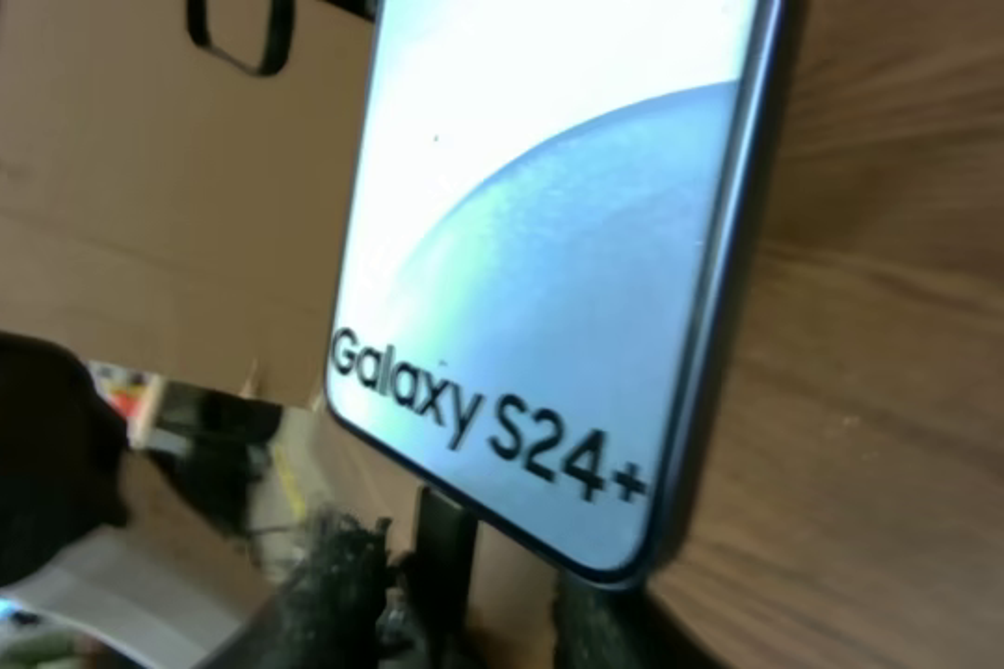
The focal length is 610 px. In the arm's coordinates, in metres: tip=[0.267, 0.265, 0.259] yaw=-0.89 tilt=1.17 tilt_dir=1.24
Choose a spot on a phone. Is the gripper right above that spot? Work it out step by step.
Phone: at (571, 114)
Going straight down, the gripper lands at: (1001, 607)
Gap right in the picture ≈ 0.043 m (measured parallel to the ground, though from here the point appears left of the landing spot)
Gap up in the picture ≈ 0.046 m
Picture right, in the arm's axes = (cos(yaw), sin(yaw)) = (cos(-0.89), sin(-0.89)) = (0.629, -0.777)
Picture up, in the arm's axes = (-sin(yaw), cos(yaw)) = (0.777, 0.629)
Move = gap right · picture right + gap up · picture up = 0.043 · (0.629, -0.777) + 0.046 · (0.777, 0.629) = (0.063, -0.004) m
Target = tip + move = (0.267, 0.265) + (0.063, -0.004) = (0.330, 0.261) m
Length of the move = √(0.063² + (-0.004)²) = 0.063 m
Lined up (within 0.02 m)? 0.063 ≥ 0.02, so no
